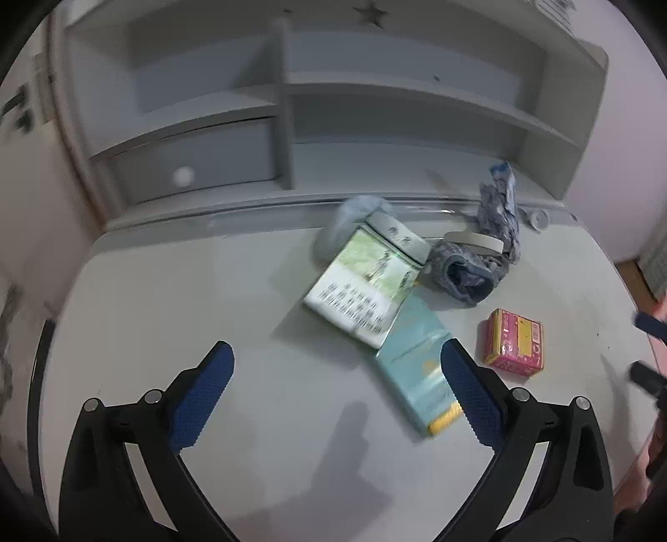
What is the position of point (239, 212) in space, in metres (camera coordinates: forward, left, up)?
(0.249, 0.097, 0.060)

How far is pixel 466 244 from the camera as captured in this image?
6.57 inches

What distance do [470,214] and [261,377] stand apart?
268 millimetres

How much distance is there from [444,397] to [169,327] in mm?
194

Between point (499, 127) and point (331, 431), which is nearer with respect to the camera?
point (331, 431)

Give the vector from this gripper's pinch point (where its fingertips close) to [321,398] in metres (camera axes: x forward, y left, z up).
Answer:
(0.008, 0.007, -0.040)

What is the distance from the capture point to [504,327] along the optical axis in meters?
0.148

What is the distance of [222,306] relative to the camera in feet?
0.585

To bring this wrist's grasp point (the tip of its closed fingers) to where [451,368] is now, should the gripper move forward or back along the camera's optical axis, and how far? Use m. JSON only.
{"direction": "back", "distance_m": 0.037}

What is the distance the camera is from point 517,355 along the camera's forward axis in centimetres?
13.4

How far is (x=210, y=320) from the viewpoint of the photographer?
169 millimetres

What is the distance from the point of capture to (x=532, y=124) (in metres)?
0.216

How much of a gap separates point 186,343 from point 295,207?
6.59 inches

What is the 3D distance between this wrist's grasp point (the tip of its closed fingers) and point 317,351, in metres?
0.036

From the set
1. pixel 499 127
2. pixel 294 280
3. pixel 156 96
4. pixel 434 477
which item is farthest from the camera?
pixel 499 127

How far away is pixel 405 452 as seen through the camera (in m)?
0.116

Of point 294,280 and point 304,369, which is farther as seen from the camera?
point 294,280

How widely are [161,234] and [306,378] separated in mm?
212

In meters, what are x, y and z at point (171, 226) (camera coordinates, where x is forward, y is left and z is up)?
(0.236, 0.176, 0.048)

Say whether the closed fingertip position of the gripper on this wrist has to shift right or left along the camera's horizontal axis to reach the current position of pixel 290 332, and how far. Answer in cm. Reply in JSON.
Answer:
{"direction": "left", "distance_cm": 2.9}

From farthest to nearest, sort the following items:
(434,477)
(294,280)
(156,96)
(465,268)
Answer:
(156,96)
(294,280)
(465,268)
(434,477)

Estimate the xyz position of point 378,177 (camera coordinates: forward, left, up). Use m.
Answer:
(0.299, -0.055, 0.114)

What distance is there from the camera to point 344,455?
0.379 ft

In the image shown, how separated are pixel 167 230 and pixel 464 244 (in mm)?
279

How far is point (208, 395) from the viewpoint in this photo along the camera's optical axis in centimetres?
8.0

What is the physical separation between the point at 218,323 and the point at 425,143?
0.402 meters

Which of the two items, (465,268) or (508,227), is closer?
(465,268)
